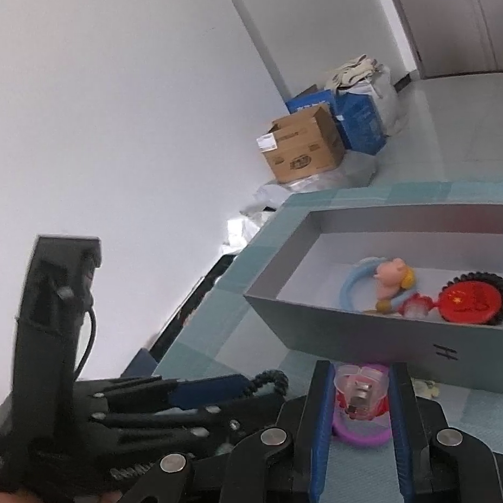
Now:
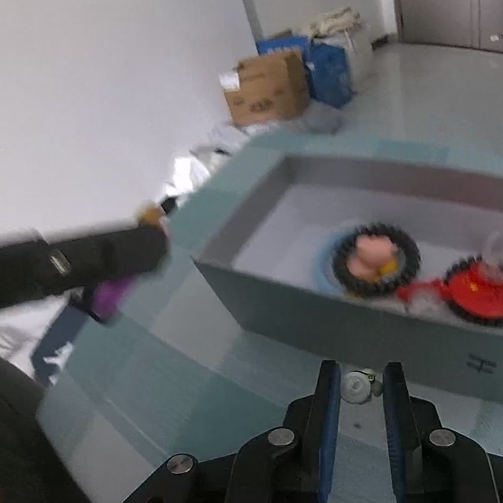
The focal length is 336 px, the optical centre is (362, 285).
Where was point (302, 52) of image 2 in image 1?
[329, 106]
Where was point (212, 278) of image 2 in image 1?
[260, 310]
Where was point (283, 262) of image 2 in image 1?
[319, 297]
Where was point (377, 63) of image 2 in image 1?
[404, 103]
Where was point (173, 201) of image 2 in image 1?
[230, 257]
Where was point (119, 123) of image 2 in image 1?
[169, 191]
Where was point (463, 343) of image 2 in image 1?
[429, 332]
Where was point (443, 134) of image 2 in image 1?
[474, 163]
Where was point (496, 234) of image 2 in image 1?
[480, 250]
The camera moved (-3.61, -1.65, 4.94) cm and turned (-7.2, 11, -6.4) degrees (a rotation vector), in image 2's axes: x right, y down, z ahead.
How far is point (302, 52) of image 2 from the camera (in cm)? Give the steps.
In image 1: (329, 106)
Lens distortion: too large to triangulate
Depth: about 102.7 cm
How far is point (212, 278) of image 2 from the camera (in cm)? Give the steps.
In image 1: (260, 310)
Lens distortion: too large to triangulate
Depth: about 15.9 cm
